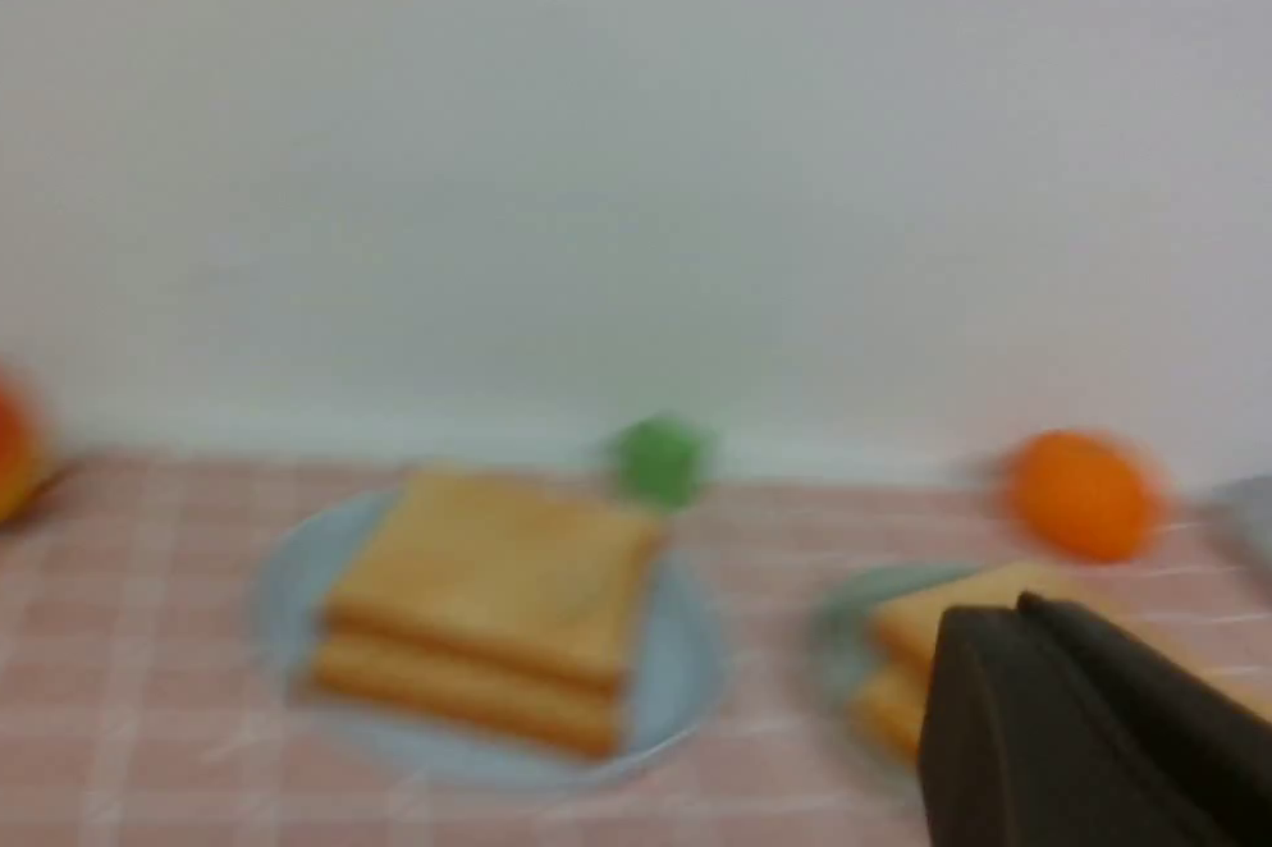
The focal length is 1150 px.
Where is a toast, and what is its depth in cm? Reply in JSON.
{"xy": [497, 576], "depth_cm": 42.5}
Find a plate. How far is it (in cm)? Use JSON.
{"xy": [678, 682], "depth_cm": 44.6}
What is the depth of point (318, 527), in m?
0.486
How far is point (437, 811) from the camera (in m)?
0.383
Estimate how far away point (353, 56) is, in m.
0.495
